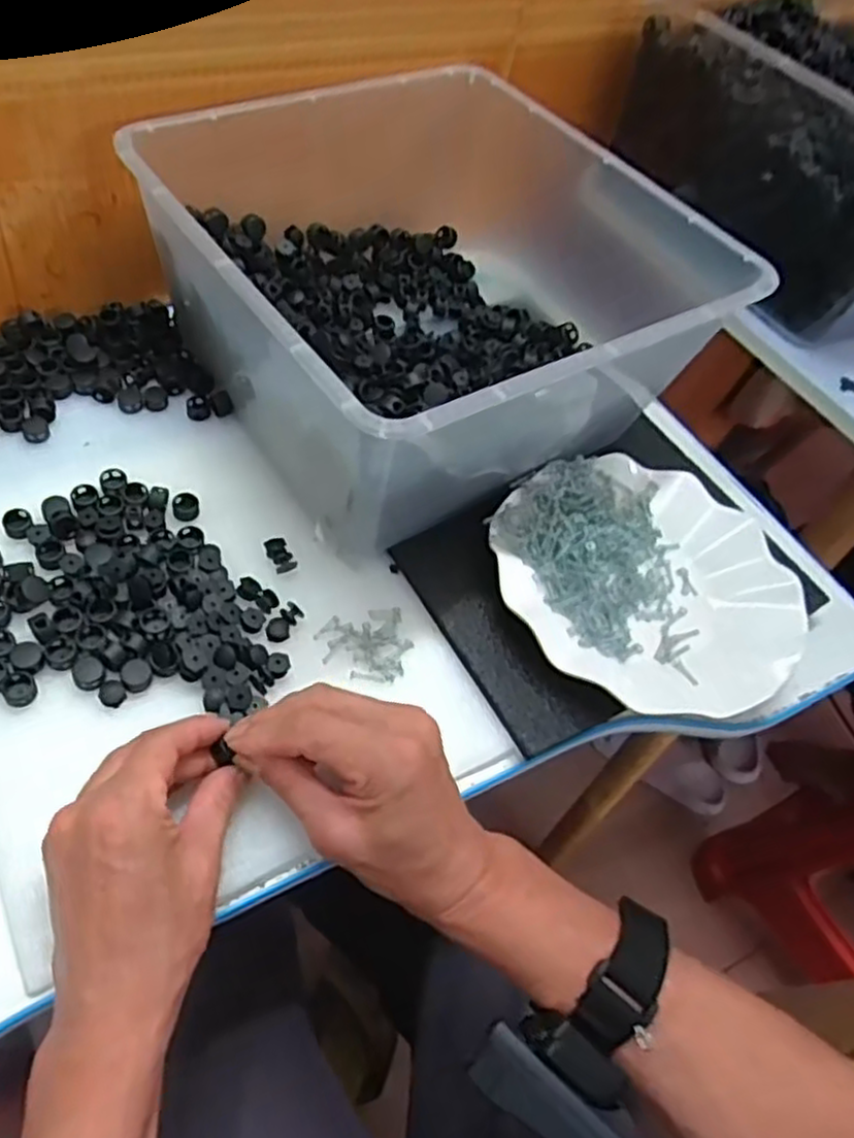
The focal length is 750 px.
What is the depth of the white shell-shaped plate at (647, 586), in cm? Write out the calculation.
Endpoints: (499, 590), (804, 590)
Real size ≈ 18.7 cm
Size in the image = 804 − 499 = 305 px
Depth = focal length × real size / size in the image = 750 × 18.7 / 305 = 46.0 cm
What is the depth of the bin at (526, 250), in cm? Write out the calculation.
Endpoints: (284, 483), (765, 258)
Real size ≈ 35.7 cm
Size in the image = √((765 − 284)² + (483 − 258)²) = 531 px
Depth = focal length × real size / size in the image = 750 × 35.7 / 531 = 50.4 cm
